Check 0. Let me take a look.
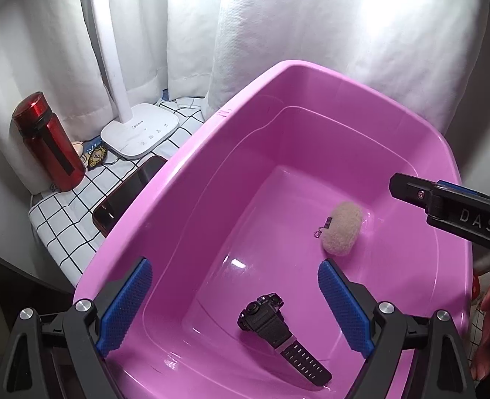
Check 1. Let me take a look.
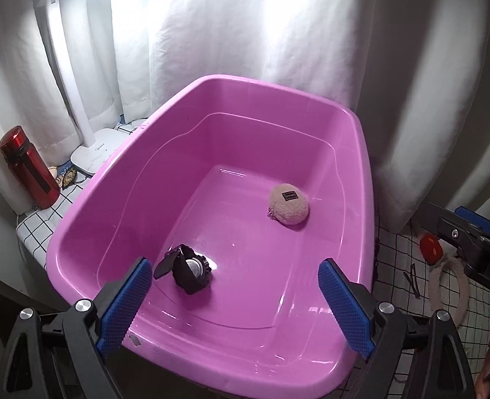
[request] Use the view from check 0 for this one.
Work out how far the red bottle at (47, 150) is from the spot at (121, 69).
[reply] About 0.192 m.
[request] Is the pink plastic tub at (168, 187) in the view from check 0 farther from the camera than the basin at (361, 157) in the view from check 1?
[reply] No.
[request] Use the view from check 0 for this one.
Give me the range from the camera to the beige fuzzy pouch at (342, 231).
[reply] About 0.273 m.
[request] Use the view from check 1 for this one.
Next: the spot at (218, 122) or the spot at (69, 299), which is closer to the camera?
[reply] The spot at (69, 299).
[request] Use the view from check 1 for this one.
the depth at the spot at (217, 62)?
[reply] About 0.345 m.
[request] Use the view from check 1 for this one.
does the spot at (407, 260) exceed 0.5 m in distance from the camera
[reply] No.
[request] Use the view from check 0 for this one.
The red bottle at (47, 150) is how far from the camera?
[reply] About 0.245 m.
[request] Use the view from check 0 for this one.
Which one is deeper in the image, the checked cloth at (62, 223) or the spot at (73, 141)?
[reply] The spot at (73, 141).
